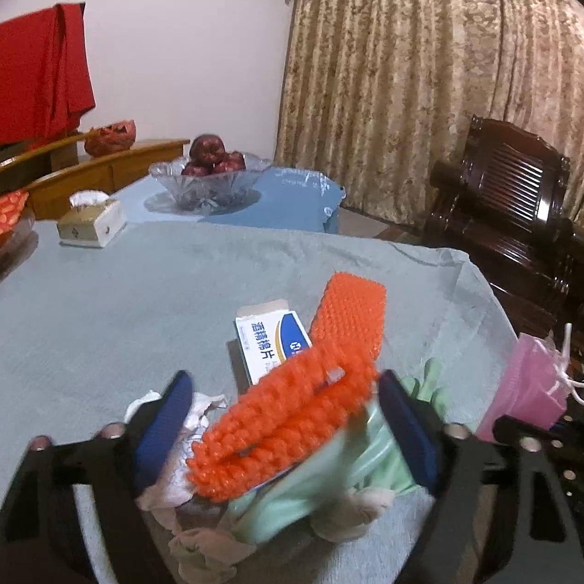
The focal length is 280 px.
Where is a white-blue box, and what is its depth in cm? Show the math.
Pixel: (270, 344)
Edges: (240, 350), (300, 320)
Apparent size = sqrt((300 - 240)**2 + (350 - 320)**2) = 67 px
Physical size ~ 5.6 cm
Depth = focal length * physical size / apparent size = 280 * 5.6 / 67 = 23.4 cm
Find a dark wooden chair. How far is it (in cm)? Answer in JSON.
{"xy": [509, 222], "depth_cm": 122.5}
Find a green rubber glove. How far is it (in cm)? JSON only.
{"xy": [306, 489], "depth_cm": 11.8}
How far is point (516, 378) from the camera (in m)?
0.12
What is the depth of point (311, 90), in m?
1.83
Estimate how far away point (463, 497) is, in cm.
4.4
